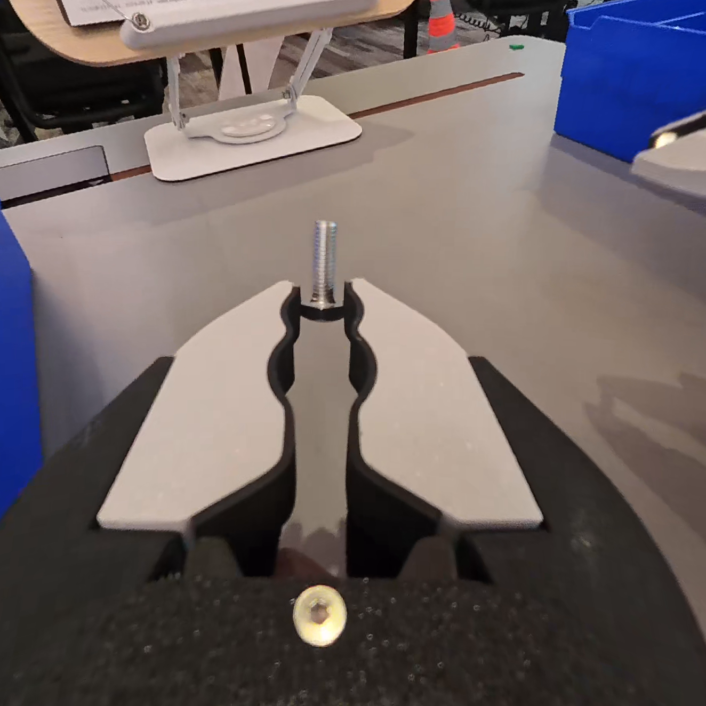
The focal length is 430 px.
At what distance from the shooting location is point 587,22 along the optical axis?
1.216 ft

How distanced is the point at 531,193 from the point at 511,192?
0.052ft

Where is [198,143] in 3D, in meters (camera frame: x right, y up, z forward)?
(-0.171, 0.232, 0.446)

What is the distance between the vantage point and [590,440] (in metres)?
0.206

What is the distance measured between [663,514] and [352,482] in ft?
0.548

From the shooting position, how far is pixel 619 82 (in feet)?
1.141

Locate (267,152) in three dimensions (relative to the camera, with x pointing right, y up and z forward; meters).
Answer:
(-0.088, 0.207, 0.420)

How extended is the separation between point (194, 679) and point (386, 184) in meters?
0.379

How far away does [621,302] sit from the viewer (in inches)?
10.40

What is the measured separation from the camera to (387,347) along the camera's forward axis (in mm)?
98

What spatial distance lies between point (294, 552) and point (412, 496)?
12.6cm

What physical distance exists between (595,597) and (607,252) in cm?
29.4

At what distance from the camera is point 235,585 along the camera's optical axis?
53 millimetres

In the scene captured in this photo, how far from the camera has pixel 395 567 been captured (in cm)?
17.2

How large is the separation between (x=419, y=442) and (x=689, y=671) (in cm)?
4.0

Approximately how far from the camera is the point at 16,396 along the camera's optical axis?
0.629 ft

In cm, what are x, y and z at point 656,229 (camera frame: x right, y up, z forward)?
(21.4, 8.9, 31.2)

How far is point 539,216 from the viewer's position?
1.080 feet
